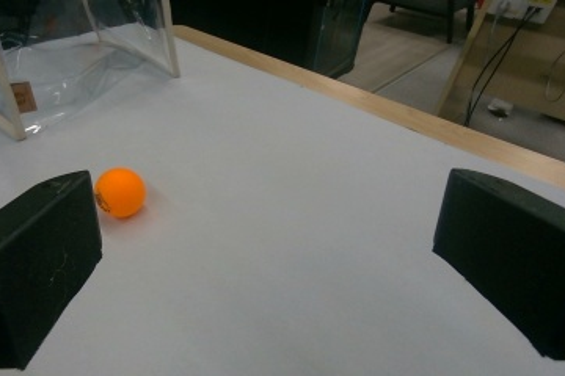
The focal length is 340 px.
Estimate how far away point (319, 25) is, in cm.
156.6
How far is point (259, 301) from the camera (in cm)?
23.2
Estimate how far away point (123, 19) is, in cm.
49.6
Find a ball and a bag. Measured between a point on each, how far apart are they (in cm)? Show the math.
Ball: at (120, 191), depth ≈ 26.3 cm
Bag: at (52, 63), depth ≈ 46.5 cm
Gap in the image plane ≈ 24.1 cm
Depth gap = 46.5 − 26.3 = 20.2 cm
Distance = √(gap in the image plane² + depth gap²) = √(24.1² + 20.2²) = 31.4 cm
